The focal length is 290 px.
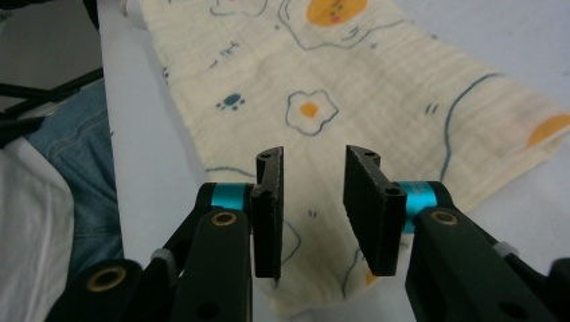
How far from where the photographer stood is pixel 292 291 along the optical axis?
11.4 centimetres

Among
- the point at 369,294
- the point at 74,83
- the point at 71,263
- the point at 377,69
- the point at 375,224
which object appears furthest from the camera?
the point at 74,83

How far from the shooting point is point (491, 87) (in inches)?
5.44

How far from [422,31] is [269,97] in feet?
0.32

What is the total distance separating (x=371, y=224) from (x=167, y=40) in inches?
8.66

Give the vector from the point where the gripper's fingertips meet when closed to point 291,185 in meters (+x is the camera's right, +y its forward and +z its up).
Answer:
(-0.006, 0.026, -0.005)

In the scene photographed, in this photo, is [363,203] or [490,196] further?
[490,196]

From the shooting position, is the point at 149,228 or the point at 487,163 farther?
the point at 149,228

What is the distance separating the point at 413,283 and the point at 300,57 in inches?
5.84

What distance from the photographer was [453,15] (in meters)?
0.17

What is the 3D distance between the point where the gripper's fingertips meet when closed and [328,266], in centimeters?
3.7

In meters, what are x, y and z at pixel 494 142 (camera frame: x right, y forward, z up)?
(0.090, 0.125, 0.008)

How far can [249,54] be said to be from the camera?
0.20m

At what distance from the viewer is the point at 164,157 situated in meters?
0.17

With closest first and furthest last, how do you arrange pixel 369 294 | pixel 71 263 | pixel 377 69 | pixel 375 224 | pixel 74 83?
pixel 375 224, pixel 369 294, pixel 377 69, pixel 71 263, pixel 74 83

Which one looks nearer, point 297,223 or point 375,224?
point 375,224

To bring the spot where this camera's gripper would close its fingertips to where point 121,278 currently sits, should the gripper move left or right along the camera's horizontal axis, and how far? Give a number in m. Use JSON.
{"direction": "left", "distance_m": 0.039}

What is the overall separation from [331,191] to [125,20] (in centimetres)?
25.4

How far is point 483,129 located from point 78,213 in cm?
31.1

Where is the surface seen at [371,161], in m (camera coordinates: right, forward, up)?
(0.027, 0.089, 0.000)

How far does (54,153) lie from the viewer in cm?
29.2

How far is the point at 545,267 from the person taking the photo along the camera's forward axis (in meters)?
0.10

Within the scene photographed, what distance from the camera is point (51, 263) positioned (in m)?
0.22

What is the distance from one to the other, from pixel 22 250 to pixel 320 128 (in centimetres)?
22.9

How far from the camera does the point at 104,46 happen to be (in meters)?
0.25

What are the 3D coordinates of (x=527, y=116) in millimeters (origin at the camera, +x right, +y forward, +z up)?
(107, 127, 20)

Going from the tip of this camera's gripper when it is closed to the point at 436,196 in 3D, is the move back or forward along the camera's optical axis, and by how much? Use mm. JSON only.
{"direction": "back", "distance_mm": 35}
